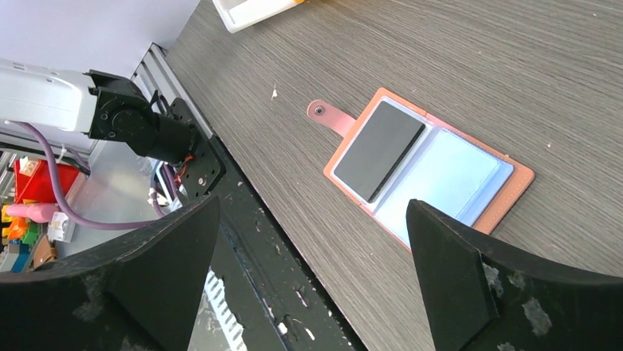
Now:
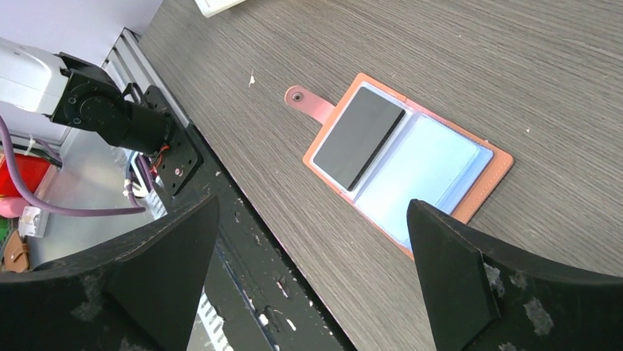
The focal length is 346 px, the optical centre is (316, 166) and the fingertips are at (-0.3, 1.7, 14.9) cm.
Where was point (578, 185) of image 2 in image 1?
[601, 201]
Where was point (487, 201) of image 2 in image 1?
[507, 215]
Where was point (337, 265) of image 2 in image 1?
[356, 275]
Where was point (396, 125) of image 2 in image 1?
[416, 139]
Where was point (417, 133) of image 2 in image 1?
[437, 147]
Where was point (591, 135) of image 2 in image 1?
[614, 151]
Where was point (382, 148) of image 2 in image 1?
[402, 161]
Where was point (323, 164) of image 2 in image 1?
[343, 176]
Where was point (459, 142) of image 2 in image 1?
[479, 156]
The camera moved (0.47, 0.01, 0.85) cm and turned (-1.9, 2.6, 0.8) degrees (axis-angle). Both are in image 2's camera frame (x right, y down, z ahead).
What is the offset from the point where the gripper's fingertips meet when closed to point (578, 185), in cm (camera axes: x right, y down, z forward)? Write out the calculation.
In image 1: (601, 201)
Lens distortion: small
Without the rotation = (601, 201) rotated by (1.9, -2.6, -0.8) degrees = (575, 185)
Disparity in x = 575 − 578 = -3 px, too small to triangulate
Estimated depth ≈ 22.2 cm
Right of the camera ≈ 17.1 cm
Down from the camera ≈ 1.2 cm
Offset = (right, down, depth) − fingertips = (17.1, 1.2, 22.2) − (-0.3, 1.7, 14.9) = (17.4, -0.5, 7.3) cm
If I closed now, would that point be between the fingertips? no
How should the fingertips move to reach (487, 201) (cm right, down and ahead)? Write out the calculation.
In image 1: (507, 215)
Lens distortion: small
Without the rotation = (507, 215) rotated by (1.9, -2.6, -0.8) degrees = (487, 200)
Disparity in y = 200 − 201 = -1 px, too small to triangulate
Estimated depth ≈ 25.0 cm
Right of the camera = (x − centre x) × depth / focal length = (487 − 316) × 25.0 / 346 = 12.4 cm
Down from the camera = (y − centre y) × depth / focal length = (201 − 166) × 25.0 / 346 = 2.5 cm
Offset = (right, down, depth) − fingertips = (12.4, 2.5, 25.0) − (-0.3, 1.7, 14.9) = (12.7, 0.8, 10.1) cm
If I closed now, would that point be between the fingertips? no
